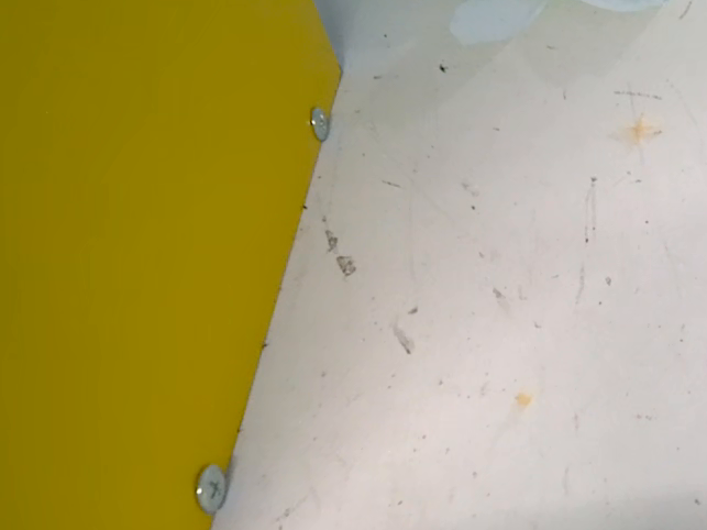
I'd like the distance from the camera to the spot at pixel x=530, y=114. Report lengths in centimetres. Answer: Approx. 26.0 cm.
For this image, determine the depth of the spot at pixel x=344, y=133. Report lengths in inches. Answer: Approx. 11.2 in.
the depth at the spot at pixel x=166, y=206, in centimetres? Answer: Approx. 20.0 cm.
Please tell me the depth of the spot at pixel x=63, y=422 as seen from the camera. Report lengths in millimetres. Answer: Approx. 165 mm.
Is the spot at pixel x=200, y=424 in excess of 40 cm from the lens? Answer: Nope.
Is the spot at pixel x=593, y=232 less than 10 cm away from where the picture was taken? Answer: Nope.
